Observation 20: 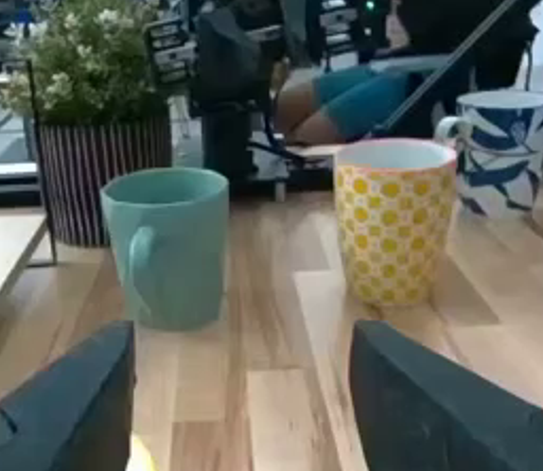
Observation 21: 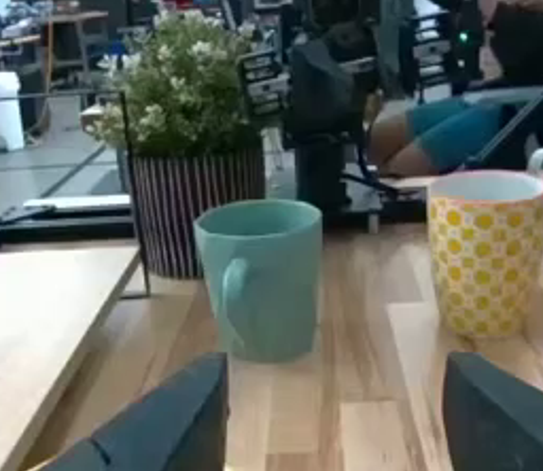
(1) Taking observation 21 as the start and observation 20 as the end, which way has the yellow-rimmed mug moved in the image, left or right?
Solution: left
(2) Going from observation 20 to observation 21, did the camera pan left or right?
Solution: left
